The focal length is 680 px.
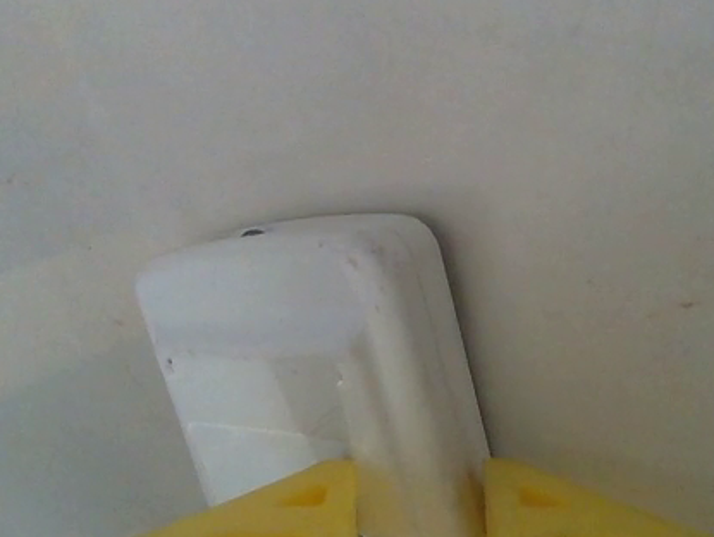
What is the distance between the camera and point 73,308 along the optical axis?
0.509ft

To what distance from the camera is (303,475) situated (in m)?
0.09

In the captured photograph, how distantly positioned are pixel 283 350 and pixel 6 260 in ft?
0.36

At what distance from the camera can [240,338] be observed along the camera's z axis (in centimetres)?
9.2

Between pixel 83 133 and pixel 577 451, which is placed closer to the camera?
pixel 577 451

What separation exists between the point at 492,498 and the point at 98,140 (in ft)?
0.31

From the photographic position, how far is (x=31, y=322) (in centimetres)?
17.0

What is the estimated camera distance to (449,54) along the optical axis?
7.9 cm

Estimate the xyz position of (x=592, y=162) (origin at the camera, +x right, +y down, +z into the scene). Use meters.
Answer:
(0.026, -0.012, 0.073)

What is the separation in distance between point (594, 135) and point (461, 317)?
0.03 meters

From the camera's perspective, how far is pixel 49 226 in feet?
0.49

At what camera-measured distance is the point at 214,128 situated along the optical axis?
0.355 feet

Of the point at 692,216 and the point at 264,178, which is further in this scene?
the point at 264,178

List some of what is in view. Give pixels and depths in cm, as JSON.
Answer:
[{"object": "remote control", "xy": [300, 336], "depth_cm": 8.5}]

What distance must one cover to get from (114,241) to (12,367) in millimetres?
72

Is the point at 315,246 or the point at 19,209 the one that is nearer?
the point at 315,246

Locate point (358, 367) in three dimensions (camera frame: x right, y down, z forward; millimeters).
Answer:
(0, 12, 80)

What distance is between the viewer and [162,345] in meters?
0.10
